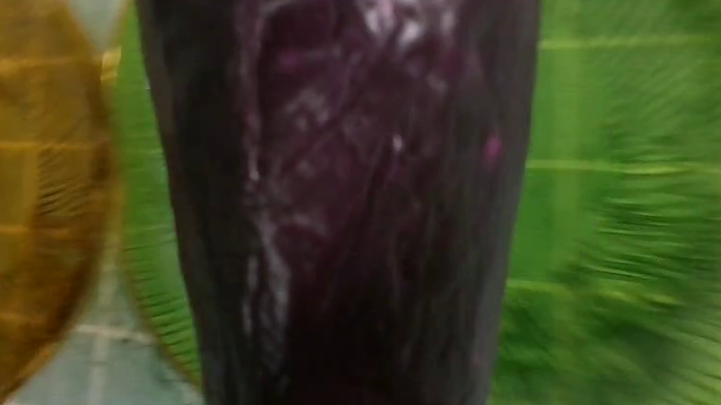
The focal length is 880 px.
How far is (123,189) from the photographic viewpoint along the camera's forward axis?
13.29 inches

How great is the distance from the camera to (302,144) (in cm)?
7.5

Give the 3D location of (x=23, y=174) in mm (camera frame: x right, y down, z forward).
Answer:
(-142, -12, 365)

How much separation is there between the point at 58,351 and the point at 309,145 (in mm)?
313

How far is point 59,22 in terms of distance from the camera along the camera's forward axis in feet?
1.194

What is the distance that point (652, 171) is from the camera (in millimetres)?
269

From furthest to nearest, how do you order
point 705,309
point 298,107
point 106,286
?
point 106,286, point 705,309, point 298,107

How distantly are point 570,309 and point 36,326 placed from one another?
216 millimetres

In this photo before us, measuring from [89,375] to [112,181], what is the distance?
0.080 meters

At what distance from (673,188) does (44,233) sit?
0.241 metres

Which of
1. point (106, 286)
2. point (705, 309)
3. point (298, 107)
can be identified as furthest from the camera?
point (106, 286)

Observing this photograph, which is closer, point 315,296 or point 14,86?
point 315,296

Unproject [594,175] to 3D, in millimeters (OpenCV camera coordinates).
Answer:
(73, -8, 280)

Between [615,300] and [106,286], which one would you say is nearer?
[615,300]

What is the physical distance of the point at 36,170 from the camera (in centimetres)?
36.2

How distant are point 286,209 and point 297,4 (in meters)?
0.017

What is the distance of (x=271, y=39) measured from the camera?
0.238 feet

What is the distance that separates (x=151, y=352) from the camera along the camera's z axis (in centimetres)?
33.7

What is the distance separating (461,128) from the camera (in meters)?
0.078

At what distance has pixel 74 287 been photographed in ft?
1.156

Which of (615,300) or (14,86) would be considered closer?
(615,300)

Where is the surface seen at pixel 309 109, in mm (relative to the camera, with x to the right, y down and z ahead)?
(-4, -8, 74)

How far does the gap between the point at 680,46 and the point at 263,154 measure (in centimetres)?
22.1
